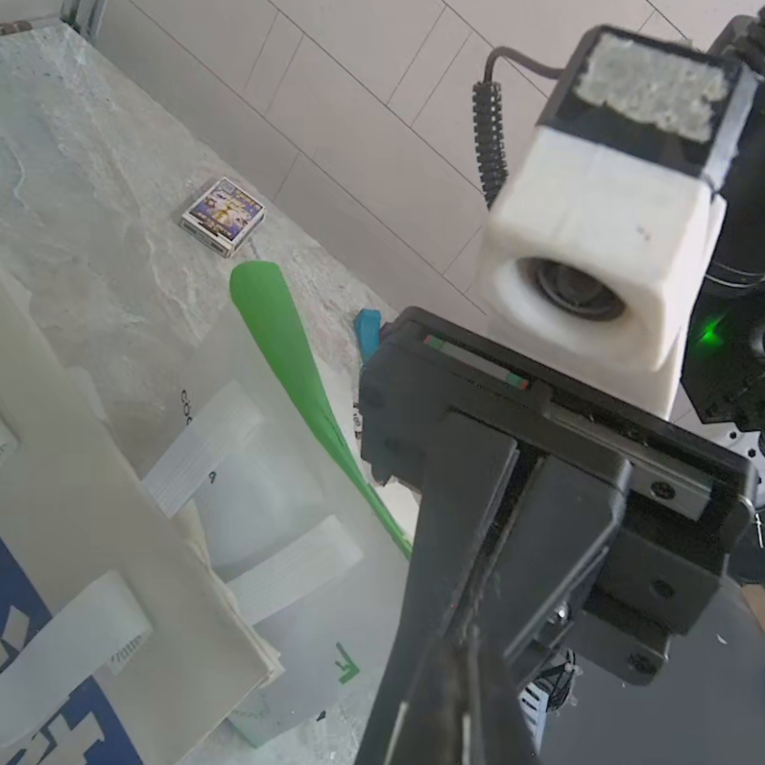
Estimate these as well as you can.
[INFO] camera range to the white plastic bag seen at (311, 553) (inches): 13
